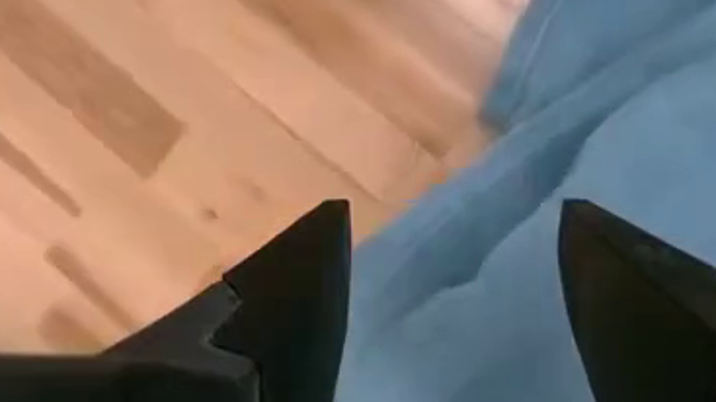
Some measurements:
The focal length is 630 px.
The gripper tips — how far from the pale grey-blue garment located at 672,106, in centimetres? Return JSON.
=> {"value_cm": 27.2}
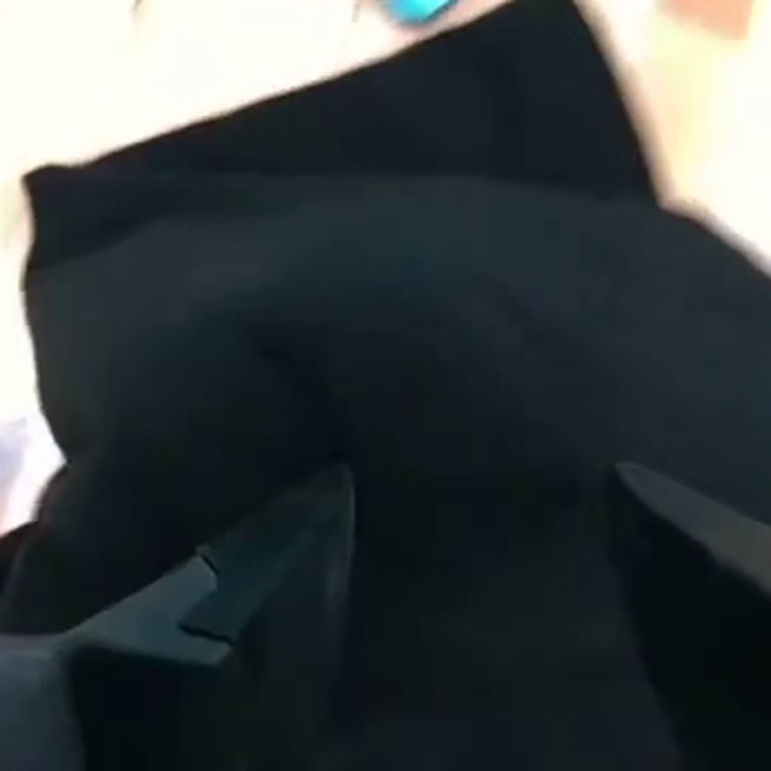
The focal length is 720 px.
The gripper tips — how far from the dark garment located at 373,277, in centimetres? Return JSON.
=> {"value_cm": 8.9}
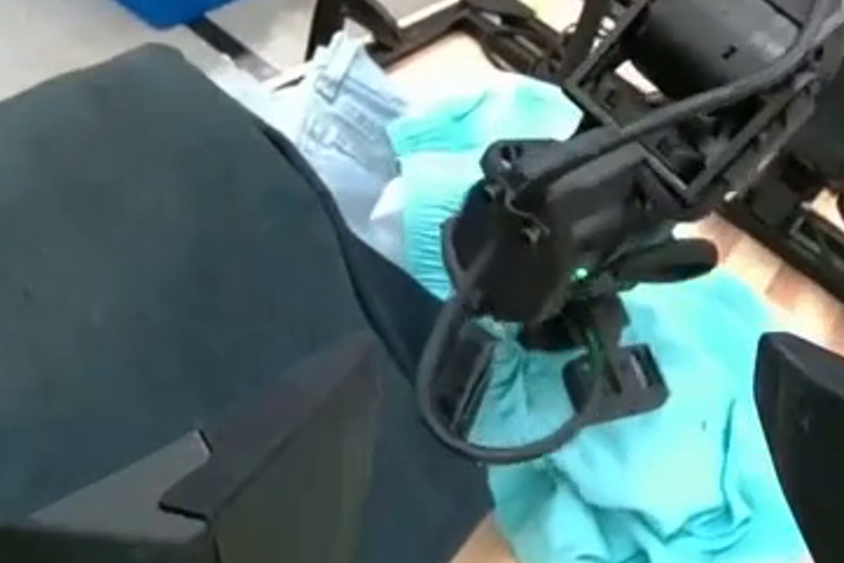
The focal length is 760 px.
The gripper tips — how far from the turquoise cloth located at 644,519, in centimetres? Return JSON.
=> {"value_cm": 40.4}
